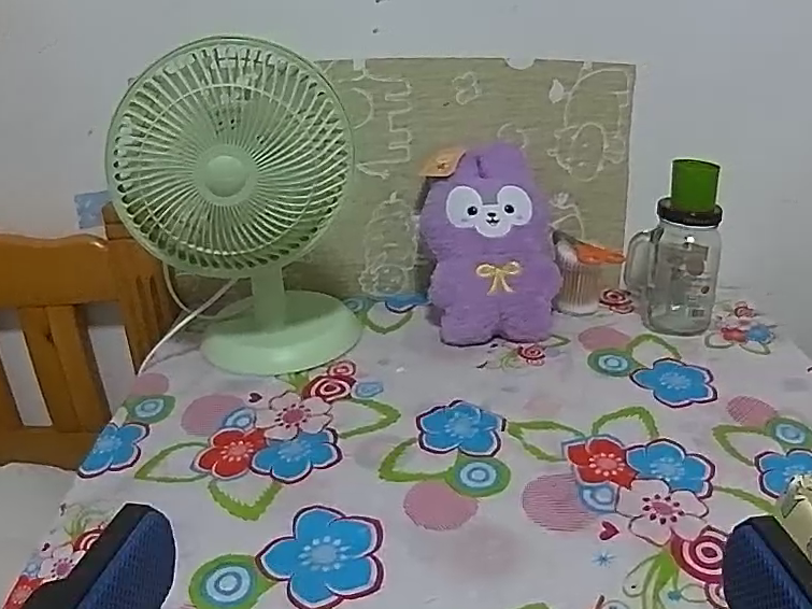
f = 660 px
Q: If a push sent the plush sliding toward the green desk fan, which direction would it head from the camera's viewpoint, right or left?
A: Left
Q: Would a person facing the camera see the plush to the right of the green desk fan?
A: No
Q: If the robot turns its camera a little to the right, does the small container near (673, 261) move toward the middle of the view?
A: Yes
